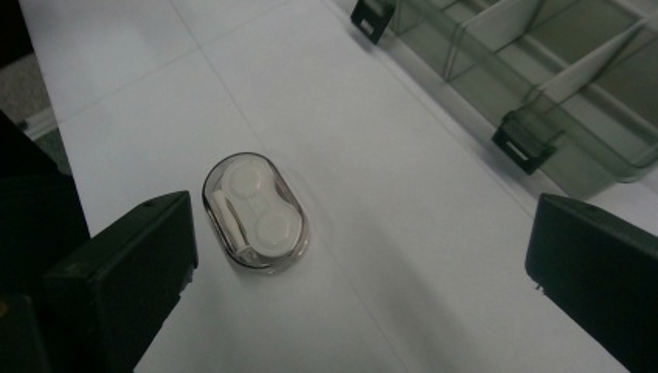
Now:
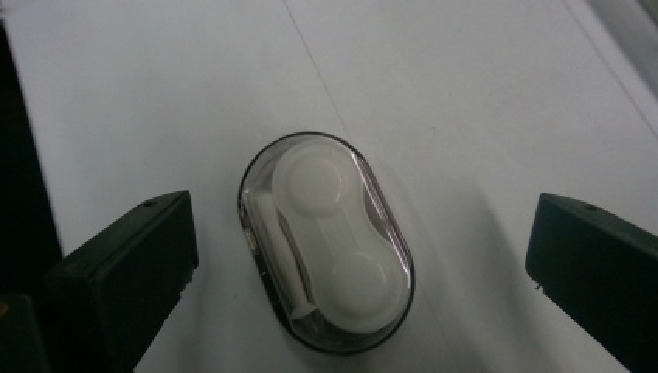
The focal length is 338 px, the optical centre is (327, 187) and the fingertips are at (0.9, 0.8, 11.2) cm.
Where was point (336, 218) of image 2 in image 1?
[258, 196]
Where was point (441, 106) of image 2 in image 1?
[323, 132]
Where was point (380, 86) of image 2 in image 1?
[286, 126]
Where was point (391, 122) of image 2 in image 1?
[294, 145]
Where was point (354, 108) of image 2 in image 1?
[272, 141]
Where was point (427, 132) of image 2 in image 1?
[316, 148]
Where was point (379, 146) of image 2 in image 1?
[288, 160]
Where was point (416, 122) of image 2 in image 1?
[309, 143]
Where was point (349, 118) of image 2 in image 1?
[269, 147]
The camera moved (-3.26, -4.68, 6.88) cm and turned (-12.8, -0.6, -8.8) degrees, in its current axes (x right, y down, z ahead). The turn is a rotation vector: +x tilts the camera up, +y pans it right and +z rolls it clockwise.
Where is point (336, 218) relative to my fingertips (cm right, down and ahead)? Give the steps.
Match in image 1: (258, 196)
Lens distortion: small
Without the rotation = (258, 196) rotated by (12.8, 0.6, 8.8) degrees = (265, 109)
Parallax in y = 109 − 218 = -109 px
Pixels from centre = 109 − 187 = -78 px
Depth = (focal length × move down − pixels from centre × move ahead) / parallax = (338 × (-4.68) − (-78) × 6.88) / (-109) = (-1581.84 − (-536.64)) / (-109) = -1045.2 / (-109) = 9.6 cm
Right of the camera = (x − centre x) × depth / focal length = (336 − 327) × 9.6 / 338 = 0.3 cm
Down from the camera = (y − centre y) × depth / focal length = (218 − 187) × 9.6 / 338 = 0.9 cm
From the fingertips = (right, down, depth) − fingertips = (0.3, 0.9, 9.6) − (0.9, 0.8, 11.2) = (-0.6, 0.1, -1.6) cm
Between the fingers? yes
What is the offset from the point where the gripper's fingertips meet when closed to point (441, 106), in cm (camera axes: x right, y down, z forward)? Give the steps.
Match in image 1: (323, 132)
Lens distortion: small
Without the rotation = (323, 132) rotated by (12.8, 0.6, 8.8) degrees = (341, 51)
Parallax in x = 341 − 441 = -100 px
Pixels from centre = 341 − 327 = 14 px
Depth = (focal length × move right − pixels from centre × move ahead) / parallax = (338 × (-3.26) − 14 × 6.88) / (-100) = (-1101.88 − 96.32) / (-100) = -1198.2 / (-100) = 12.0 cm
Right of the camera = (x − centre x) × depth / focal length = (441 − 327) × 12.0 / 338 = 4.0 cm
Down from the camera = (y − centre y) × depth / focal length = (106 − 187) × 12.0 / 338 = -2.9 cm
From the fingertips = (right, down, depth) − fingertips = (4.0, -2.9, 12.0) − (0.9, 0.8, 11.2) = (3.1, -3.7, 0.8) cm
Between the fingers? no
